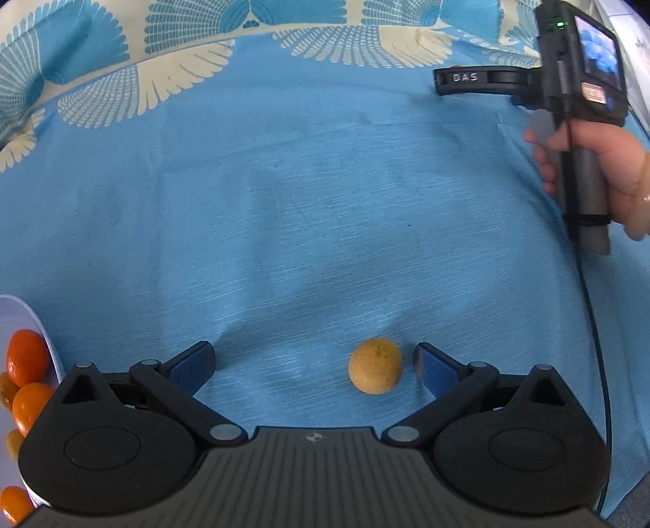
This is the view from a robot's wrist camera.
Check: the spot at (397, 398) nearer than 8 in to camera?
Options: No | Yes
Yes
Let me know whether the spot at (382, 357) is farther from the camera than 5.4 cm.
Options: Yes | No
Yes
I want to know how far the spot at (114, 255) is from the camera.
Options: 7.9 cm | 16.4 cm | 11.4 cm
16.4 cm
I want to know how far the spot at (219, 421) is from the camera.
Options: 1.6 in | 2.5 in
2.5 in
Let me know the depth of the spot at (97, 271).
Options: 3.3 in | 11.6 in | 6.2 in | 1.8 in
6.2 in
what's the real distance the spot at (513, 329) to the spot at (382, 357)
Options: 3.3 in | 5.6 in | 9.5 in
3.3 in
